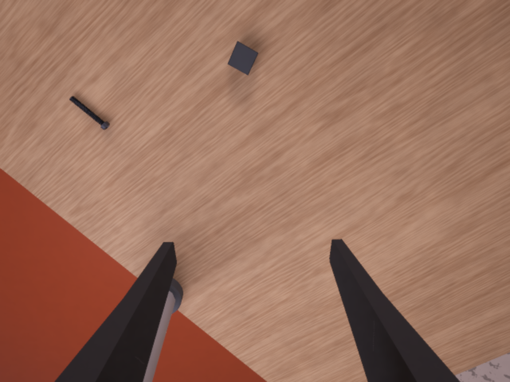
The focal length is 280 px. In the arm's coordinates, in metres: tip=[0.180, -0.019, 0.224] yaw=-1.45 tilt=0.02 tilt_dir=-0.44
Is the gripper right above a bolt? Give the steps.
Bolt: at (90, 113)
Where the gripper would land: (249, 138)
Error right in the image ≈ -0.216 m
Error up in the image ≈ 0.039 m
Image right, in the arm's axes = (cos(yaw), sin(yaw)) = (cos(-1.45), sin(-1.45)) = (0.121, -0.993)
Image up, in the arm's axes = (-sin(yaw), cos(yaw)) = (0.993, 0.121)
Move = error right * image right + error up * image up = -0.216 * (0.121, -0.993) + 0.039 * (0.993, 0.121) = (0.013, 0.219) m
Goal = tip + move = (0.180, -0.019) + (0.013, 0.219) = (0.193, 0.200) m
Length of the move = sqrt(0.013^2 + 0.219^2) = 0.219 m
Lined up (within 0.02 m)? 0.219 >= 0.02, so no
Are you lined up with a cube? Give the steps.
Cube: at (242, 58)
Where the gripper would land: (249, 138)
Error right in the image ≈ -0.007 m
Error up in the image ≈ 0.106 m
Image right, in the arm's axes = (cos(yaw), sin(yaw)) = (cos(-1.45), sin(-1.45)) = (0.121, -0.993)
Image up, in the arm's axes = (-sin(yaw), cos(yaw)) = (0.993, 0.121)
Move = error right * image right + error up * image up = -0.007 * (0.121, -0.993) + 0.106 * (0.993, 0.121) = (0.104, 0.020) m
Goal = tip + move = (0.180, -0.019) + (0.104, 0.020) = (0.284, 0.001) m
Length of the move = sqrt(0.104^2 + 0.020^2) = 0.106 m
Lined up (within 0.02 m)? 0.106 >= 0.02, so no
